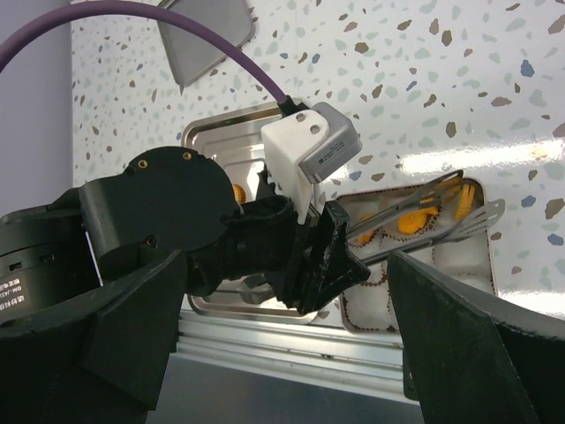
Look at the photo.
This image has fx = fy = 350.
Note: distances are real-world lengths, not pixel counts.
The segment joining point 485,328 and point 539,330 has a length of 0.012 m.
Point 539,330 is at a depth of 0.064 m.
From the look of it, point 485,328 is 0.075 m from the camera.
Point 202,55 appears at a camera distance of 0.627 m.
